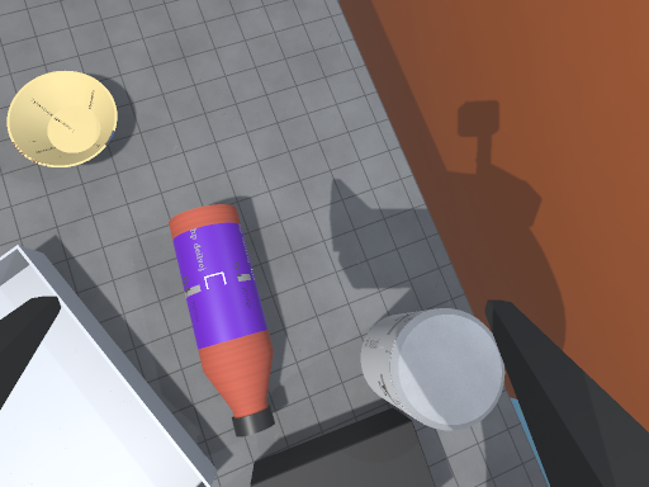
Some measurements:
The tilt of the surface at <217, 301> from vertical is 85°.
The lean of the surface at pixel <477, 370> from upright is 90°.
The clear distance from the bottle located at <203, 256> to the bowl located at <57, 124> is 3 inches.
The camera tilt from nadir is 12°.
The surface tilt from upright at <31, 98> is 42°.
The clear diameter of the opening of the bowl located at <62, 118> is 3 inches.
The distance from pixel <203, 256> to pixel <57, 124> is 7 inches.
